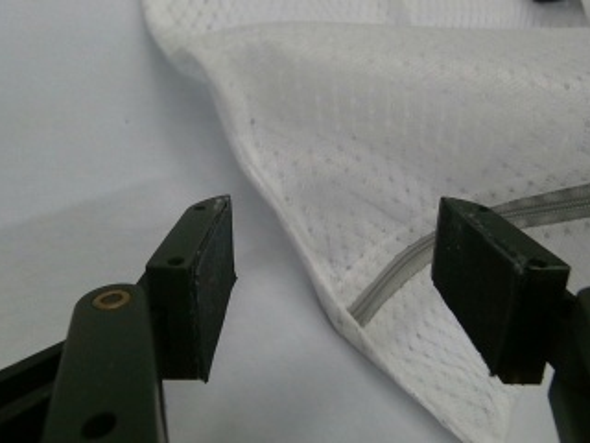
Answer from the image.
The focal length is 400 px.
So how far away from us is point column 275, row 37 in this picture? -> around 15.6 cm
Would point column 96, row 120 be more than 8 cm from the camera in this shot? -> yes
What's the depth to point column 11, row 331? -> around 11.4 cm
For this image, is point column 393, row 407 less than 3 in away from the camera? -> no
